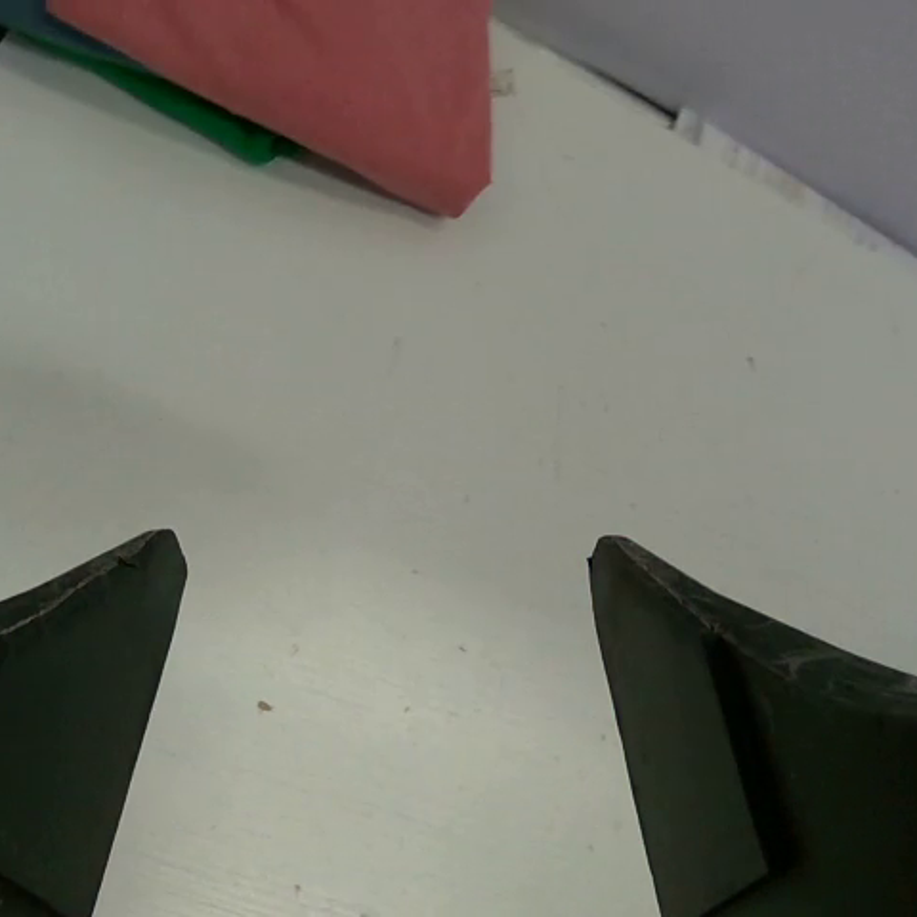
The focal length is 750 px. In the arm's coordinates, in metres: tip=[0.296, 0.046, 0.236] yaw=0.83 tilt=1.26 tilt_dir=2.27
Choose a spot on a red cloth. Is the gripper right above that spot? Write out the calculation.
Red cloth: at (375, 85)
Going straight down, the gripper lands at: (212, 653)
Gap right in the picture ~ 0.050 m
Gap up in the picture ~ 0.304 m
Picture right, in the arm's axes = (cos(yaw), sin(yaw)) = (cos(0.83), sin(0.83)) = (0.675, 0.738)
Picture up, in the arm's axes = (-sin(yaw), cos(yaw)) = (-0.738, 0.675)
Move = gap right * picture right + gap up * picture up = 0.050 * (0.675, 0.738) + 0.304 * (-0.738, 0.675) = (-0.191, 0.242) m
Target = tip + move = (0.296, 0.046) + (-0.191, 0.242) = (0.105, 0.288) m
Length of the move = sqrt((-0.191)**2 + 0.242**2) = 0.308 m
Lined up (within 0.02 m)? 0.308 >= 0.02, so no
